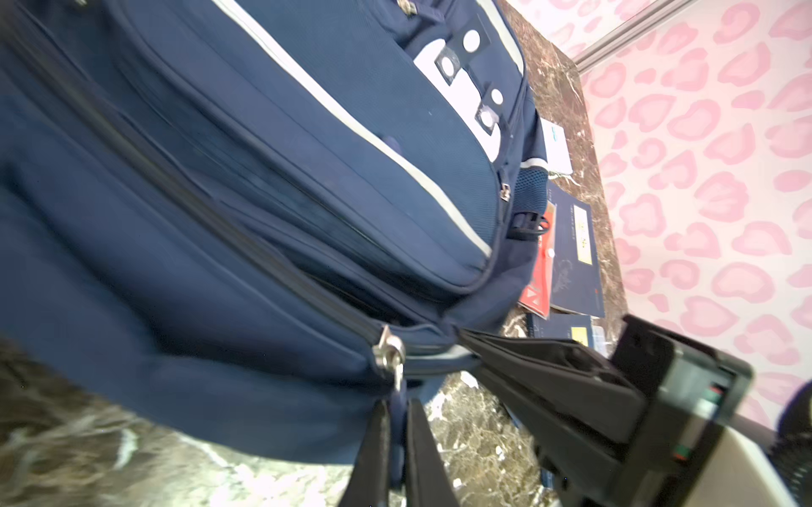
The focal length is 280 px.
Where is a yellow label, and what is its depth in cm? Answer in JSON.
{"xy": [579, 213], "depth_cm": 48.6}
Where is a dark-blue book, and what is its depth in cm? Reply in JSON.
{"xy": [576, 296], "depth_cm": 42.7}
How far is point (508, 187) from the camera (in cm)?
25.2
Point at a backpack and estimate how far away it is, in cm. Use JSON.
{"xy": [275, 171], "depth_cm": 12.1}
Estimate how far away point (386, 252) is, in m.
0.143
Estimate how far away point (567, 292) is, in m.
0.415
